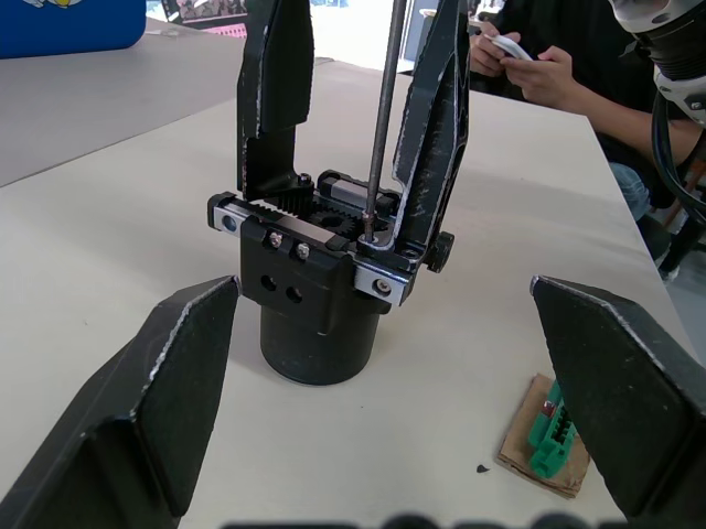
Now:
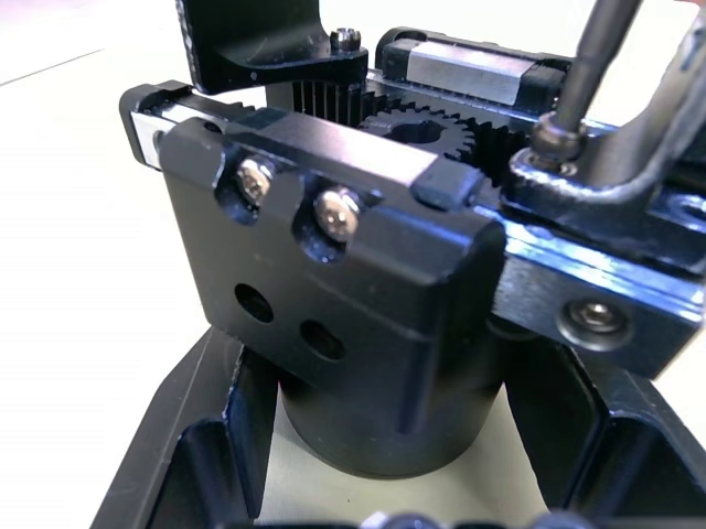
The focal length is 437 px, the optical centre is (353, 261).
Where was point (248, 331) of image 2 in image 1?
[264, 295]
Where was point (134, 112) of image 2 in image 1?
[215, 207]
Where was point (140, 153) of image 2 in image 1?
[212, 223]
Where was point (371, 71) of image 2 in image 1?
[315, 189]
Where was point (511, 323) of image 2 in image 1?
[361, 291]
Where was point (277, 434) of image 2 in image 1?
[260, 365]
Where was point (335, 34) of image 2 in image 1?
[300, 176]
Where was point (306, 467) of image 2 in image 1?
[274, 379]
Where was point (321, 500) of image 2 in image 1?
[281, 393]
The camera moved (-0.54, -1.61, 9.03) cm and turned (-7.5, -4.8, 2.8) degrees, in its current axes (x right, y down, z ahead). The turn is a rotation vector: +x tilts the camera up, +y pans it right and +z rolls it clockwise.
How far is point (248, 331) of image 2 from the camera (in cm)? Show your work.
Match in image 1: (264, 295)
Lens distortion: small
Corrected for the turn = (264, 295) rotated by (7.5, 4.8, -2.8) degrees = (302, 241)
Disparity in y = 241 - 331 = -90 px
Pixels from centre = 241 - 261 = -20 px
Depth = (focal length * move down - pixels from centre * move ahead) / disparity = (437 * (-1.61) - (-20) * 9.03) / (-90) = (-703.57 - (-180.6)) / (-90) = -522.97 / (-90) = 5.8 cm
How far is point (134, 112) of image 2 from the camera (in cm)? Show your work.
Match in image 1: (215, 207)
Lens distortion: small
Corrected for the turn = (215, 207) rotated by (7.5, 4.8, -2.8) degrees = (248, 156)
Disparity in x = 248 - 134 = 114 px
Pixels from centre = 248 - 353 = -105 px
Depth = (focal length * move right - pixels from centre * move ahead) / disparity = (437 * (-0.54) - (-105) * 9.03) / 114 = (-235.98 - (-948.15)) / 114 = 712.17 / 114 = 6.2 cm
